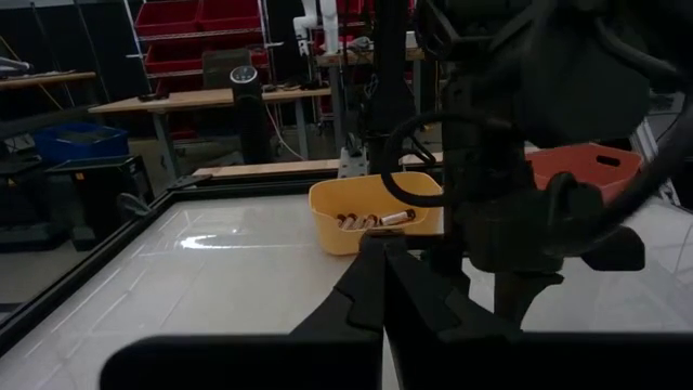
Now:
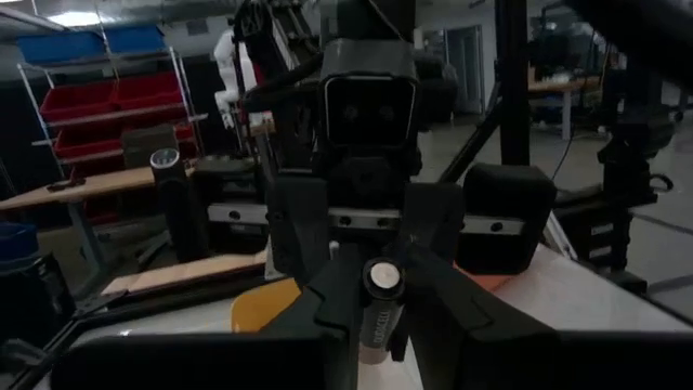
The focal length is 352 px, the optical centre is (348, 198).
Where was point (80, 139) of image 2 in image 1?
[166, 55]
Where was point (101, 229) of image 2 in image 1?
[179, 143]
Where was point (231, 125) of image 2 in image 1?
[306, 52]
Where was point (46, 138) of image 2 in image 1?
[138, 52]
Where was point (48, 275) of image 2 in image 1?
[137, 174]
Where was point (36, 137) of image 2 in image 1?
[129, 50]
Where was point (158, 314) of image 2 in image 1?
[239, 197]
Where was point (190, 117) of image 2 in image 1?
[266, 43]
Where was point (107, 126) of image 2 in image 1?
[190, 45]
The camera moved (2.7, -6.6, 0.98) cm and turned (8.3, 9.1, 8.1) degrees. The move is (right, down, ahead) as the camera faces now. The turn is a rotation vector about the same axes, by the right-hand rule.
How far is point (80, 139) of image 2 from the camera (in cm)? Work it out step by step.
Match in image 1: (166, 55)
Lens distortion: small
With the camera's turn undone = (166, 55) rotated by (-8.3, -9.1, -8.1) degrees = (82, 132)
Shift in y = 132 − 139 = -7 px, too small to triangulate
Estimated depth ≈ 325.4 cm
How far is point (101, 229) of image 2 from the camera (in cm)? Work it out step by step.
Match in image 1: (179, 143)
Lens distortion: small
With the camera's turn undone = (179, 143) rotated by (-8.3, -9.1, -8.1) degrees = (102, 222)
Shift in y = 222 − 229 = -7 px, too small to triangulate
Estimated depth ≈ 304.6 cm
